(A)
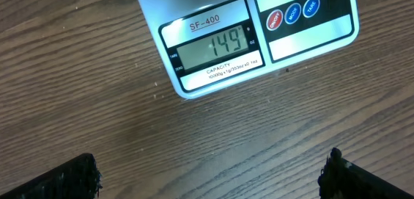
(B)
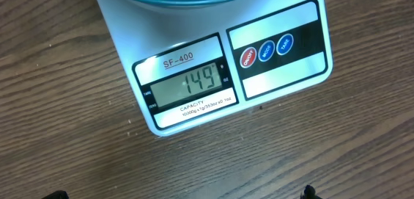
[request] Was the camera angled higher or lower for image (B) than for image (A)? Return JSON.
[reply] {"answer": "higher"}
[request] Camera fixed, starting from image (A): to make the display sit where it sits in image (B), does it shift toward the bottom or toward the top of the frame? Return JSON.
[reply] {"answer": "toward the bottom"}
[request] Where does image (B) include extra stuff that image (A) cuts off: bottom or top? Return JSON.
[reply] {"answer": "top"}
